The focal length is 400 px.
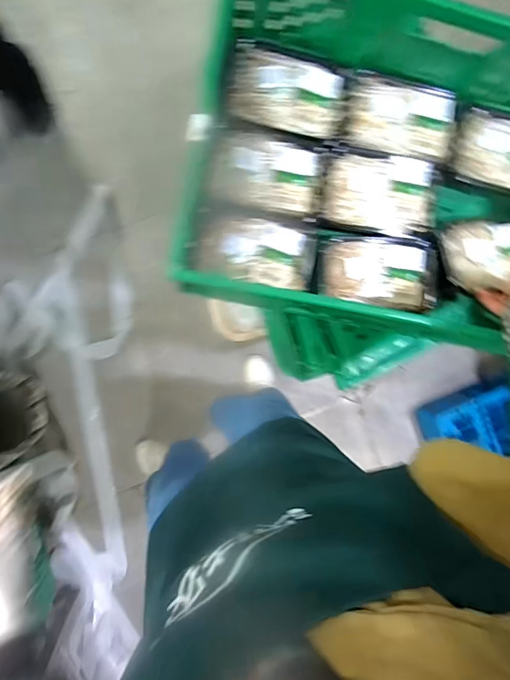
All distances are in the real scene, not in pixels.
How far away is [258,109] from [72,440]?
1164mm

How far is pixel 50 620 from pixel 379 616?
1313 millimetres

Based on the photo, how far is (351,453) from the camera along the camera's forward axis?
1.41 metres

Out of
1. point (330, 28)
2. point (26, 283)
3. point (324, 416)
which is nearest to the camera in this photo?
point (330, 28)

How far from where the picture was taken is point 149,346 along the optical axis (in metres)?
1.36

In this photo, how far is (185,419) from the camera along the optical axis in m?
1.36

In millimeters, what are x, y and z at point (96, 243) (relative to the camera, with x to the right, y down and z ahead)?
(-506, -308, 1290)

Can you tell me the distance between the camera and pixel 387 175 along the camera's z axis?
64.6 cm

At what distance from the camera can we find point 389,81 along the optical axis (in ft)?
2.08

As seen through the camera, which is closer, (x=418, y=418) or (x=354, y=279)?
(x=354, y=279)

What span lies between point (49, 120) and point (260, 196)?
3.584 ft

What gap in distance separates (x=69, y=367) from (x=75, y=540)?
1.881 feet

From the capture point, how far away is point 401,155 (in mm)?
642

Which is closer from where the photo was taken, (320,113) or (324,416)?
(320,113)

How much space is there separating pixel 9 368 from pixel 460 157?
4.266ft

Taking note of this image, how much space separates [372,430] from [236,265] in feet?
3.49

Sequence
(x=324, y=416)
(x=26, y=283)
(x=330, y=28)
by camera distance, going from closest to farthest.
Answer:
(x=330, y=28) → (x=26, y=283) → (x=324, y=416)

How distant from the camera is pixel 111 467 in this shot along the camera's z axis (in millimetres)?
1356

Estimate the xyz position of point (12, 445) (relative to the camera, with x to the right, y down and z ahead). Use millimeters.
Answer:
(-700, 303, 1165)

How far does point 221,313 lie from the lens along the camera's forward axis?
111.8cm

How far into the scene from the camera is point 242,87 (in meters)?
0.62

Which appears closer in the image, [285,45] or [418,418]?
[285,45]

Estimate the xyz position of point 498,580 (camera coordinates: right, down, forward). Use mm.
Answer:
(116, 115, 192)
